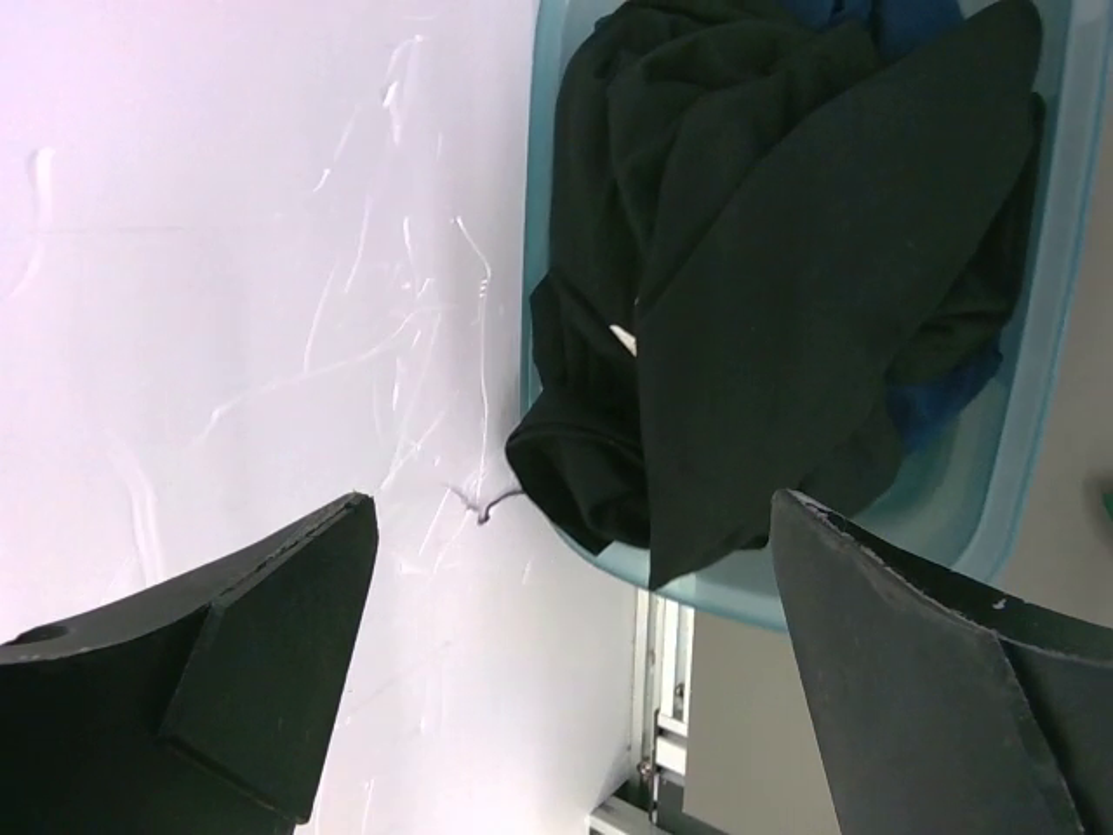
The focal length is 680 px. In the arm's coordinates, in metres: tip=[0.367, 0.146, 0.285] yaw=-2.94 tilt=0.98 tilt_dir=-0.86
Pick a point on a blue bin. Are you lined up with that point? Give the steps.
Blue bin: at (952, 508)
Where the gripper would land, going straight down: (816, 444)
Gap right in the image ≈ 0.045 m
Gap up in the image ≈ -0.030 m
Image right, in the arm's axes = (cos(yaw), sin(yaw)) = (cos(-2.94), sin(-2.94)) = (-0.980, -0.200)
Image up, in the arm's axes = (-sin(yaw), cos(yaw)) = (0.200, -0.980)
Move = gap right * image right + gap up * image up = 0.045 * (-0.980, -0.200) + (-0.030) * (0.200, -0.980) = (-0.050, 0.020) m
Target = tip + move = (0.367, 0.146) + (-0.050, 0.020) = (0.317, 0.166) m
Distance to move = sqrt((-0.050)^2 + 0.020^2) = 0.054 m
Lined up (within 0.02 m)? 0.054 >= 0.02, so no
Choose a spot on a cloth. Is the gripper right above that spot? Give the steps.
Cloth: at (774, 200)
Where the gripper would land, going straight down: (816, 444)
Gap right in the image ≈ -0.012 m
Gap up in the image ≈ 0.098 m
Image right, in the arm's axes = (cos(yaw), sin(yaw)) = (cos(-2.94), sin(-2.94)) = (-0.980, -0.200)
Image up, in the arm's axes = (-sin(yaw), cos(yaw)) = (0.200, -0.980)
Move = gap right * image right + gap up * image up = -0.012 * (-0.980, -0.200) + 0.098 * (0.200, -0.980) = (0.031, -0.094) m
Target = tip + move = (0.367, 0.146) + (0.031, -0.094) = (0.398, 0.052) m
Distance to move = sqrt(0.031^2 + (-0.094)^2) = 0.099 m
Lined up (within 0.02 m)? 0.099 >= 0.02, so no
